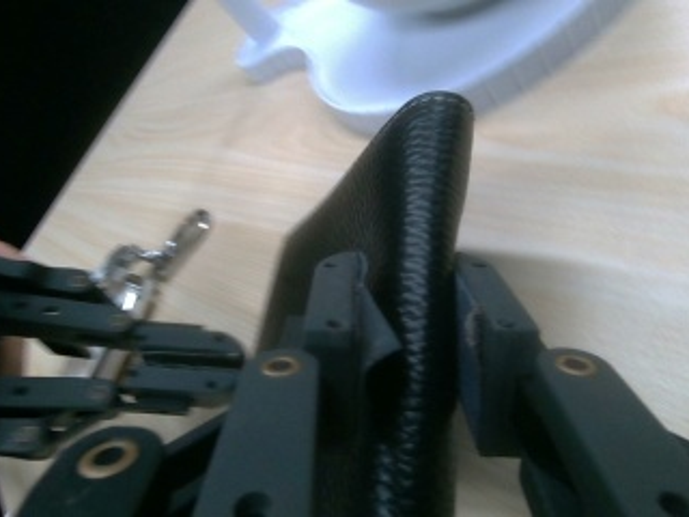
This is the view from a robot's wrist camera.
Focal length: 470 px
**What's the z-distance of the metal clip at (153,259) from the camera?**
268 mm

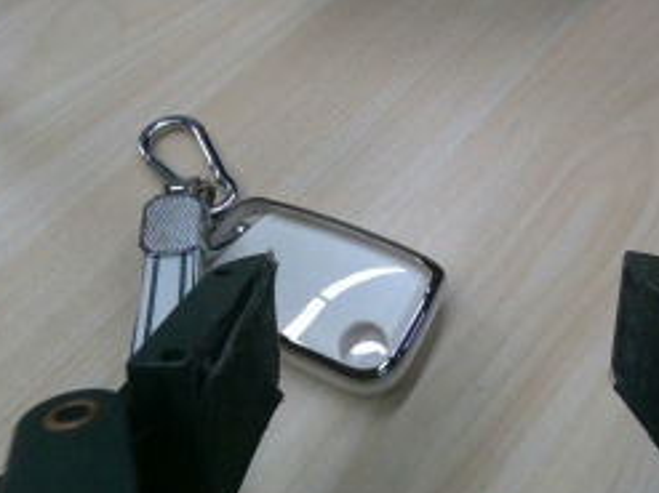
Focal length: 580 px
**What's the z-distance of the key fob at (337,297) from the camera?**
155 mm

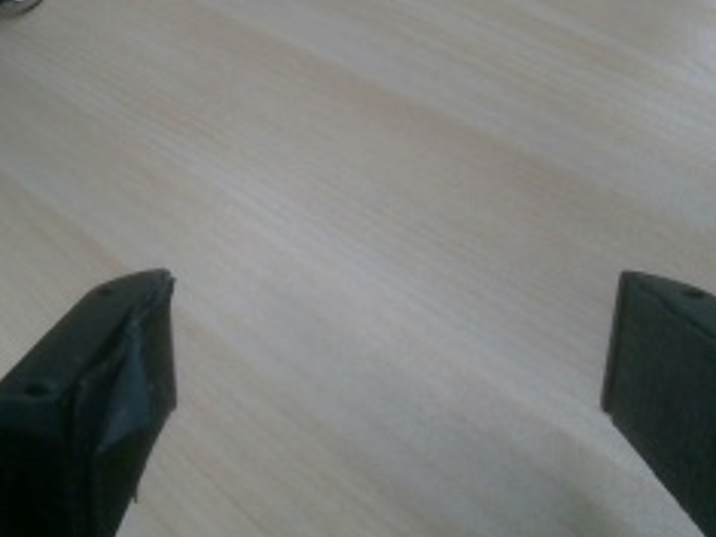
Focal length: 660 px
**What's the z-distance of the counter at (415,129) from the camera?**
174 mm

